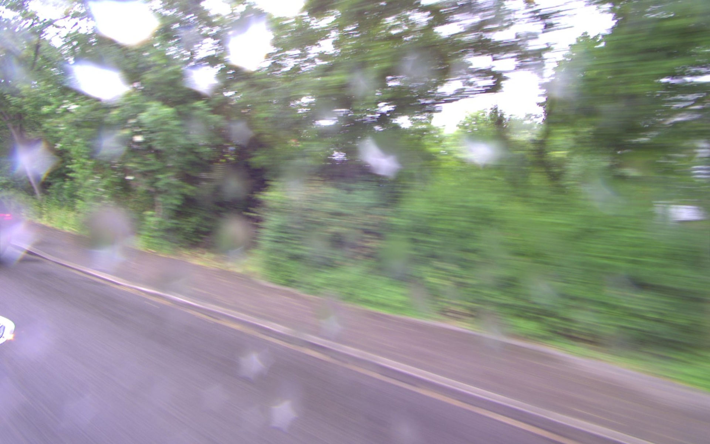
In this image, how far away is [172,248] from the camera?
11.0 metres

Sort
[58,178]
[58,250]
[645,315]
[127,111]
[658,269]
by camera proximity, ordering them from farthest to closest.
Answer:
[58,178], [127,111], [58,250], [645,315], [658,269]

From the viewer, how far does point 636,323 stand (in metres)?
4.75

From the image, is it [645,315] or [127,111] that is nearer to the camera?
[645,315]

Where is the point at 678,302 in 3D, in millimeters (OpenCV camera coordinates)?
(4022, 849, 4558)

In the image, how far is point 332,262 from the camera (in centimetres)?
705

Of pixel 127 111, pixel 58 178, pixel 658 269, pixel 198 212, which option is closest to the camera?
pixel 658 269

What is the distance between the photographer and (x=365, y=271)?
6.88 meters

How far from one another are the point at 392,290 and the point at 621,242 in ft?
11.2

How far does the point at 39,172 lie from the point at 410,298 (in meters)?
18.4

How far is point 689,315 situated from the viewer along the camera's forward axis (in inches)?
176

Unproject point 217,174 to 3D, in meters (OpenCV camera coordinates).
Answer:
(-5.66, -2.23, 14.82)

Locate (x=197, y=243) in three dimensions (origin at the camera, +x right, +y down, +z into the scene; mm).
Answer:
(-5265, 368, 12077)

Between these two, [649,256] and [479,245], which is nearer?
[649,256]

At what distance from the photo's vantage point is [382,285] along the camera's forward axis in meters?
6.49

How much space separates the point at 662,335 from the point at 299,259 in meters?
5.72

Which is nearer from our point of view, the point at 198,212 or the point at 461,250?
the point at 461,250

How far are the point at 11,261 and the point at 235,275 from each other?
398 cm

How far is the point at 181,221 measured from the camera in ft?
37.1

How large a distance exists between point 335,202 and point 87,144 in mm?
8871

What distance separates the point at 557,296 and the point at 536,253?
647 mm

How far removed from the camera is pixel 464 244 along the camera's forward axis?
5.62m

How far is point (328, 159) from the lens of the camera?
840 centimetres
